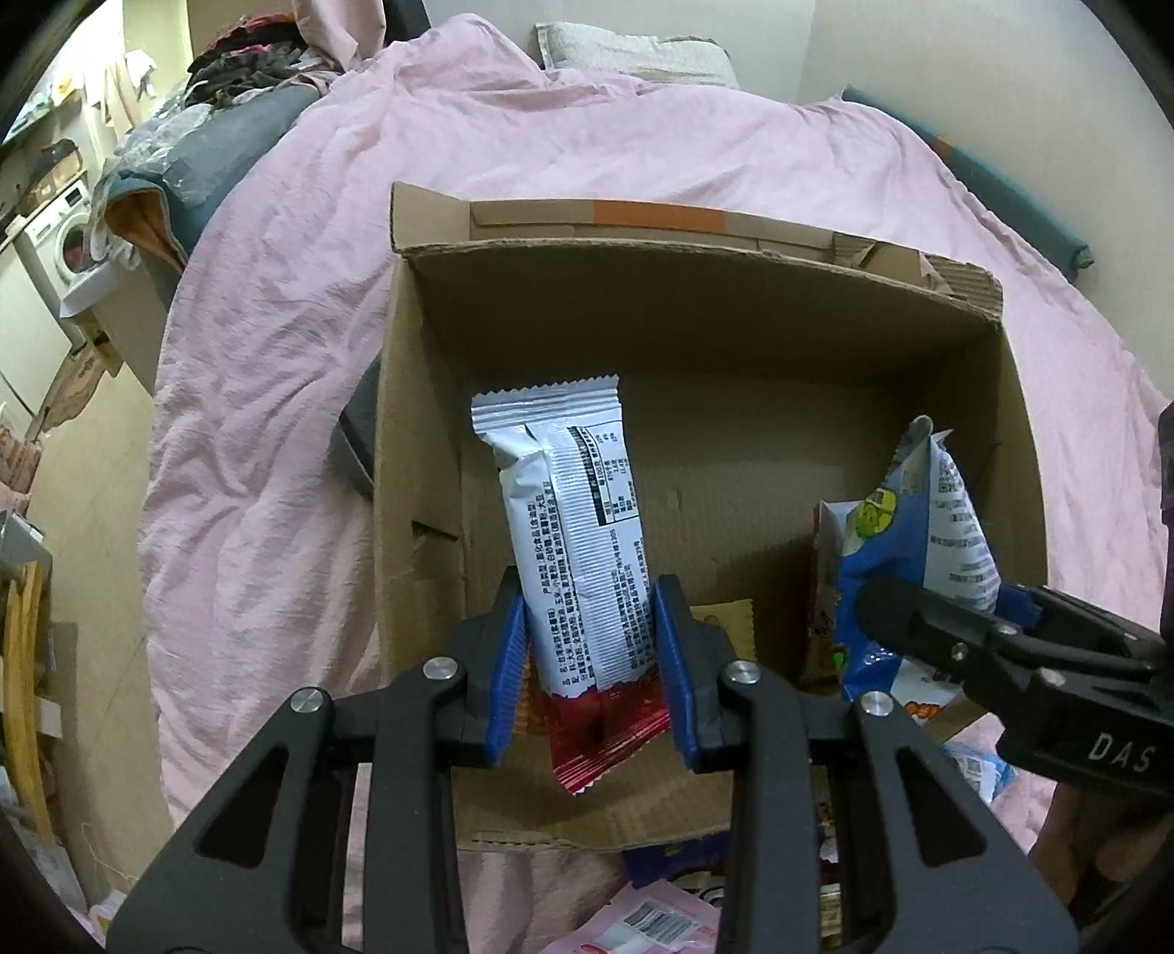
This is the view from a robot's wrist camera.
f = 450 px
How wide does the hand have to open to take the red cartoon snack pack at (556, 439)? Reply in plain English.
It measures about 0.031 metres.
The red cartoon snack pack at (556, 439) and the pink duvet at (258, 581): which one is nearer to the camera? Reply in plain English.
It's the red cartoon snack pack.
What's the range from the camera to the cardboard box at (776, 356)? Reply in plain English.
0.209 metres.
